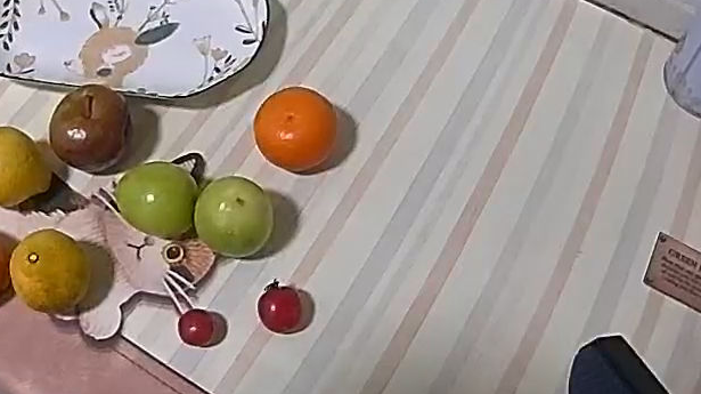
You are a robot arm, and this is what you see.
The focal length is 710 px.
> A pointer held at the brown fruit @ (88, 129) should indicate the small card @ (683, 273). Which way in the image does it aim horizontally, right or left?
right
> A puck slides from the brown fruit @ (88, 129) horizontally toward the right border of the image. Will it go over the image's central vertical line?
yes
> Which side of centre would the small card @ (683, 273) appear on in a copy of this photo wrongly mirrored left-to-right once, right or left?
left
